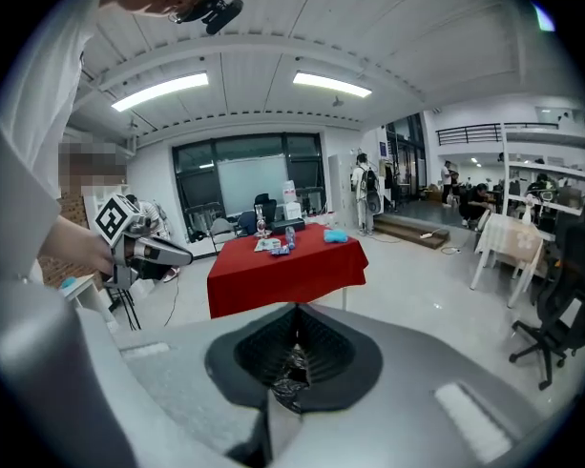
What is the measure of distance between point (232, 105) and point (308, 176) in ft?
7.791

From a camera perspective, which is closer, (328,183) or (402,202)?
(328,183)

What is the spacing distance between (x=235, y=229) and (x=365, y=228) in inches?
109.15

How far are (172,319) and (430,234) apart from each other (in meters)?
4.164

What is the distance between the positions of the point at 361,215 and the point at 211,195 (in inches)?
131.56

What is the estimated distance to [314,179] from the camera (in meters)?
3.693

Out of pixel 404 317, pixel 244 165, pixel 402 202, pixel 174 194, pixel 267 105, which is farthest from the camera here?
pixel 402 202

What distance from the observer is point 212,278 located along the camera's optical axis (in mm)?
596

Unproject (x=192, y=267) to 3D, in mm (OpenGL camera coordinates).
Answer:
(-2070, -688, -2619)

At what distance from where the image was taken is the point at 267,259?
706 millimetres

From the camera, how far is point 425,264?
154.9cm

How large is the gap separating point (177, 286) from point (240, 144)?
316.5cm

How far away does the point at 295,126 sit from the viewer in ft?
9.355

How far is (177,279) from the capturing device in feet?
7.046

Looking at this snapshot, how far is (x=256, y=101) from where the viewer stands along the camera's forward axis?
2.060m

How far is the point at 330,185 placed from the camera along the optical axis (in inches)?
135.72

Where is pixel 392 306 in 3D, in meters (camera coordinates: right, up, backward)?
(0.941, -0.688, -1.112)

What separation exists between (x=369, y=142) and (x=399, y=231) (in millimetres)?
2786

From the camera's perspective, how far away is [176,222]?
8.572ft

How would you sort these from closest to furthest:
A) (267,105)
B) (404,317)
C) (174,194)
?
(404,317) → (267,105) → (174,194)

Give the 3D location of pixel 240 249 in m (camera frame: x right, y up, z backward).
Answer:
(-0.336, -0.100, -0.913)

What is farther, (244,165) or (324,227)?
(244,165)

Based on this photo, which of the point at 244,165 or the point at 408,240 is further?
the point at 244,165
